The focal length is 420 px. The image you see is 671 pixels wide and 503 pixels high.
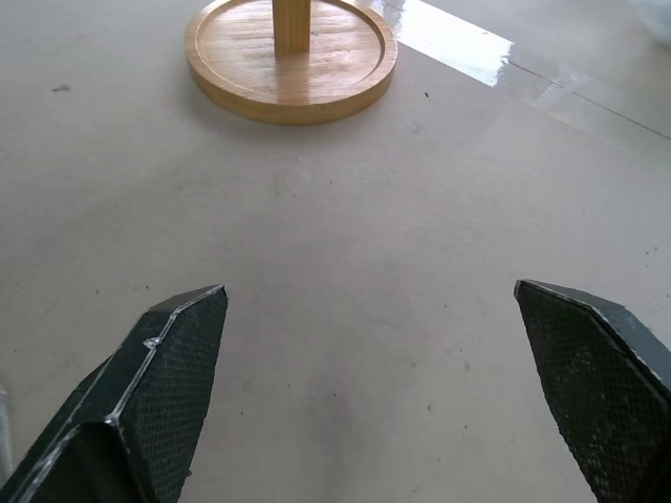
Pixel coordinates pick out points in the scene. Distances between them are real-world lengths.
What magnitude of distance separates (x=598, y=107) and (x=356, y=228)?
181 mm

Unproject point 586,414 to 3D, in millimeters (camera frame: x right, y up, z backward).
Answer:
(46, -29, -73)

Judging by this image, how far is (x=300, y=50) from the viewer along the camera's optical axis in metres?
0.244

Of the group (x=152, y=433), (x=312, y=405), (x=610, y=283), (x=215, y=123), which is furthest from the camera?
(x=215, y=123)

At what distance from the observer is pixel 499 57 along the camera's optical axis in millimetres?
272

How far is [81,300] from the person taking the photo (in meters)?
0.159

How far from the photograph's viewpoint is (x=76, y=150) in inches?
8.03

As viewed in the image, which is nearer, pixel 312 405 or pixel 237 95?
pixel 312 405

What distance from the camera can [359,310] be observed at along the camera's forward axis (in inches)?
6.43

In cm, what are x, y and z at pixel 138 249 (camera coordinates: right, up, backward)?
(-8.0, 0.0, -17.3)

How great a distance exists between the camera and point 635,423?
0.202ft

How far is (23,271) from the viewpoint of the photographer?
165 millimetres

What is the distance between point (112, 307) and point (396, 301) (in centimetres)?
11.1

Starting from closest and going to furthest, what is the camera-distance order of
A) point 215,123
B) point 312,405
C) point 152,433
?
1. point 152,433
2. point 312,405
3. point 215,123

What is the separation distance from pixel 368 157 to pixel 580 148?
0.120 m

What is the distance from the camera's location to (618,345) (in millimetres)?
67

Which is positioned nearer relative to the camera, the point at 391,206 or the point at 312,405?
the point at 312,405

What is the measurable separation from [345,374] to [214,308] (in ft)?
0.239

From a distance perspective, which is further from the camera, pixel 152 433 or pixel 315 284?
pixel 315 284

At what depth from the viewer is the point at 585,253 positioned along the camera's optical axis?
0.185m

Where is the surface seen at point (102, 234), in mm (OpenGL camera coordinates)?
(-98, 7, -177)

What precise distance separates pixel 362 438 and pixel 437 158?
142mm

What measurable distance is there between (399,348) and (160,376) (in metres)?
0.105
